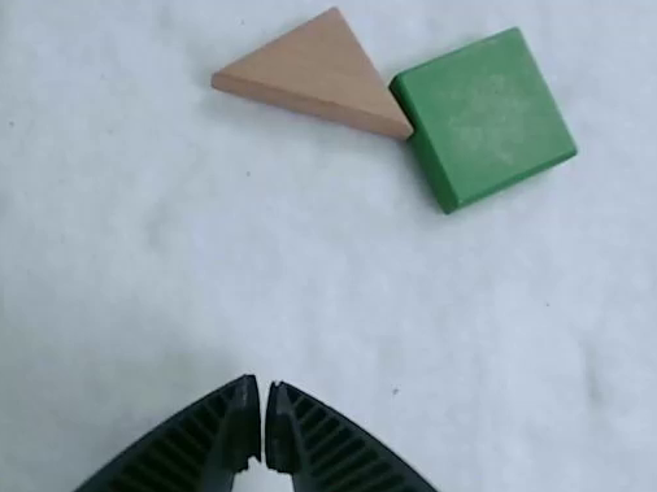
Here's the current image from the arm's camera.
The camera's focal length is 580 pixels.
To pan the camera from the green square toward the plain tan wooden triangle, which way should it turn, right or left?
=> Left
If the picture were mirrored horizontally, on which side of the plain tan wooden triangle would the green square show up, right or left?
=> Left
